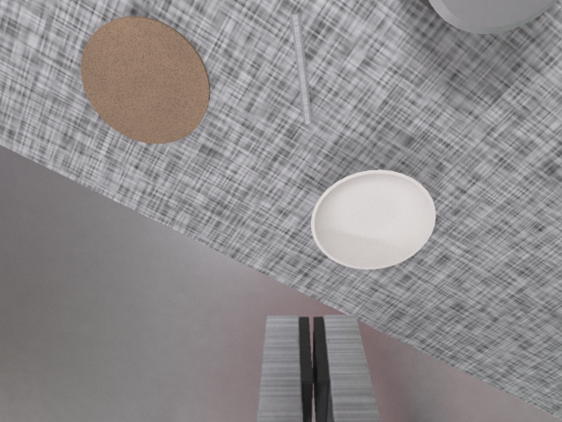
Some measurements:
In camera coordinates, the surface at x=146, y=179 has a depth of 39.3 centimeters.
The distance between the lens and the coaster seen at x=145, y=80 is 33.7 centimeters.
From the viewpoint of this photo, the bowl seen at x=373, y=219 is 40.2 centimeters away.
